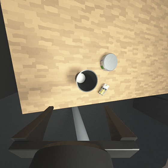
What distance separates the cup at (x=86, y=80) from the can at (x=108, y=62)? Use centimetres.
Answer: 13.8
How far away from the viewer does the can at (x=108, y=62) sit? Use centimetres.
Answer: 30.1
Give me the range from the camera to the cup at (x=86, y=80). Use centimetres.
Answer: 29.9
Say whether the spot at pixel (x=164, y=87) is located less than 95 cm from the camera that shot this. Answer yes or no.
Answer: yes
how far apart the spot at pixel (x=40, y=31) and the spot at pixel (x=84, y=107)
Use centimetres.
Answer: 119.3
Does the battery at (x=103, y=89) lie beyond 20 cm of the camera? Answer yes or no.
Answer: yes
